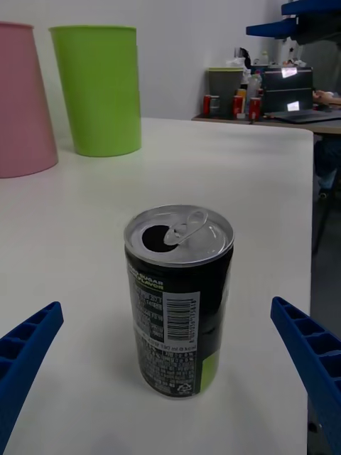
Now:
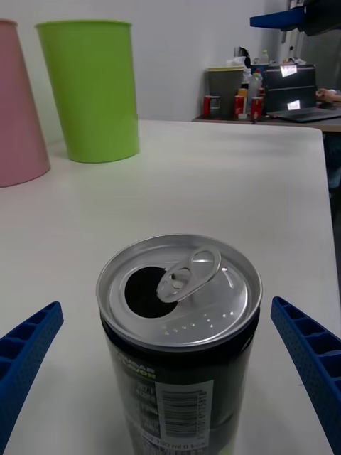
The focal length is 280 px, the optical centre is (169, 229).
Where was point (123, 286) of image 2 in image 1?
[141, 234]
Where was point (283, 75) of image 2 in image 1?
[283, 76]
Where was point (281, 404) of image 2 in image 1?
[255, 344]
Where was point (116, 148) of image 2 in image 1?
[121, 144]
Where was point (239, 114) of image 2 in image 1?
[238, 114]
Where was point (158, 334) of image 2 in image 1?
[166, 259]
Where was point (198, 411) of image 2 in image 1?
[190, 317]
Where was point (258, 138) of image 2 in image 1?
[253, 137]
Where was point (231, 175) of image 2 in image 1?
[226, 170]
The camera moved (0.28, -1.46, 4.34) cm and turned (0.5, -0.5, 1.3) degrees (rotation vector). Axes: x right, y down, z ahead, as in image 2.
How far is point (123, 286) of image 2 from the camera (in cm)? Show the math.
In image 1: (141, 234)
Lens distortion: small
With the camera's turn undone = (141, 234) rotated by (-0.5, 0.5, -1.3) degrees = (144, 237)
Disparity in y = 237 - 286 = -49 px
Pixels from centre = 237 - 229 = 8 px
Depth = (focal length × move down - pixels from centre × move ahead) / disparity = (280 × (-1.46) - 8 × 4.34) / (-49) = (-408.8 - 34.72) / (-49) = -443.52 / (-49) = 9.1 cm
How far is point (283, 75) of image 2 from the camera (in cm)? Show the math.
In image 1: (283, 76)
Lens distortion: small
With the camera's turn undone = (283, 76) rotated by (-0.5, 0.5, -1.3) degrees = (282, 76)
Disparity in x = 282 - 283 = -1 px, too small to triangulate
Depth ≈ 164.9 cm
